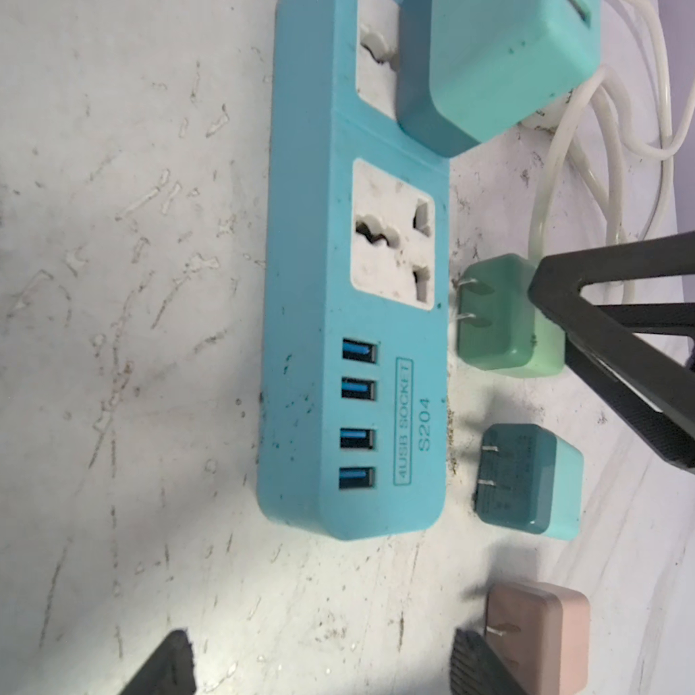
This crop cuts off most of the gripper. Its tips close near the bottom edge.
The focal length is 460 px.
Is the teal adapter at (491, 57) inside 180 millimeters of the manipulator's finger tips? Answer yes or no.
Yes.
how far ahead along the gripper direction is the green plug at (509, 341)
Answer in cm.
Estimated 10.7 centimeters.
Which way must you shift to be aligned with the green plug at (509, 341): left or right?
Should be right.
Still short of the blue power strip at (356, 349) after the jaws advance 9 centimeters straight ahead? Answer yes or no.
No.
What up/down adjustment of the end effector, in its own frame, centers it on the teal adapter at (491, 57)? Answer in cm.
Move 10.7 centimeters up.
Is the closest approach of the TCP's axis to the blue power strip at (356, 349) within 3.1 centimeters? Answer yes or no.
No.
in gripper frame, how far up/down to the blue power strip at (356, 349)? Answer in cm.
It's 4.3 centimeters up in the gripper's frame.
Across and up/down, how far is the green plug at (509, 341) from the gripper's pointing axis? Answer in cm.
You'd move 7.3 centimeters right and 2.6 centimeters up.
